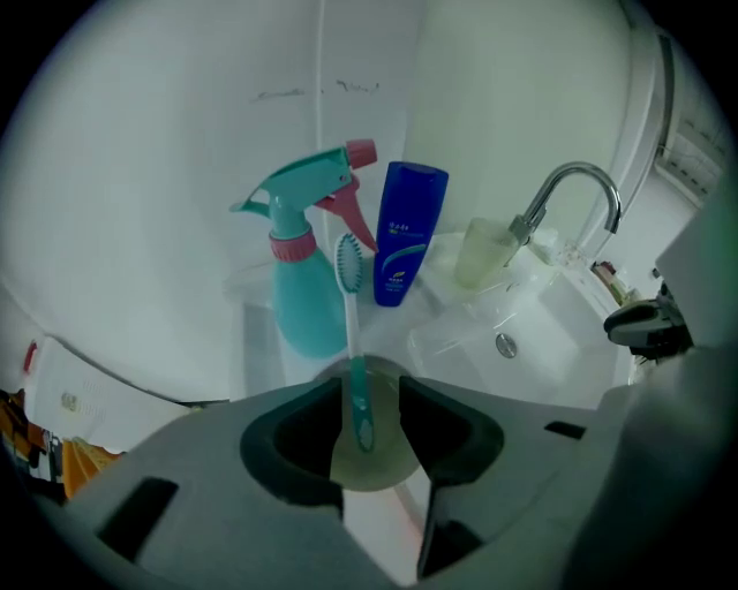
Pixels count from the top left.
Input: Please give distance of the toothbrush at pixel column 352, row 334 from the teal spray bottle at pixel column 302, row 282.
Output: 2 inches
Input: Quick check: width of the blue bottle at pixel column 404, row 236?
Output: 2 inches
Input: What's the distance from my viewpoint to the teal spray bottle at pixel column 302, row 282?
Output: 5 inches
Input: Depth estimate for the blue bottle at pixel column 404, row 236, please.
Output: 6 inches
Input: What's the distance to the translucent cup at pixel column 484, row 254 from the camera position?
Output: 8 inches
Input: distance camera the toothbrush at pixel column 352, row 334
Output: 4 inches
